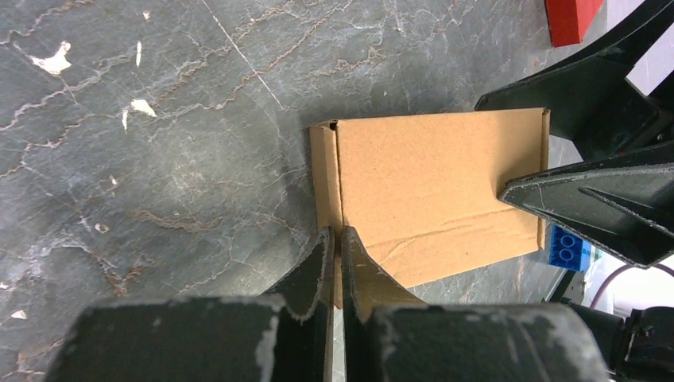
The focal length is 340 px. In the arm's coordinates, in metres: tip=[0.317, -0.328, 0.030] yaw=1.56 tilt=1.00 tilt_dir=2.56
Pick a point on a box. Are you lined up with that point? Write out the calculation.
Box: at (412, 171)
Spot straight below the gripper: (308, 227)
Error right in the picture ~ 0.035 m
Error up in the picture ~ 0.026 m
Picture right, in the arm's axes = (cos(yaw), sin(yaw)) = (cos(1.56), sin(1.56)) = (0.011, 1.000)
Picture up, in the arm's axes = (-sin(yaw), cos(yaw)) = (-1.000, 0.011)
Move = error right * picture right + error up * picture up = 0.035 * (0.011, 1.000) + 0.026 * (-1.000, 0.011) = (-0.026, 0.035) m
Target = tip + move = (0.317, -0.328) + (-0.026, 0.035) = (0.291, -0.293) m
Length of the move = sqrt((-0.026)**2 + 0.035**2) = 0.044 m
Lined up (within 0.02 m)? 0.044 >= 0.02, so no
